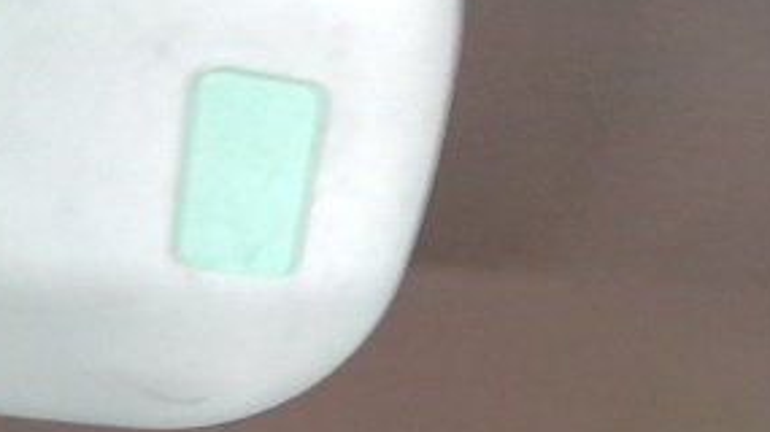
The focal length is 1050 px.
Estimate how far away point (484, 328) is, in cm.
45.1
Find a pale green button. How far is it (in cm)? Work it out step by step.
Pixel: (247, 171)
Endpoints: (183, 165), (314, 180)
Span in pixels = sqrt((314 - 183)^2 + (180 - 165)^2) = 132 px
Physical span: about 2.6 cm
Distance from the camera = focal length * physical span / span in pixels = 1050 * 2.6 / 132 = 20.7 cm
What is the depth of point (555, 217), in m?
0.42
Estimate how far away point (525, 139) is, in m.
0.41
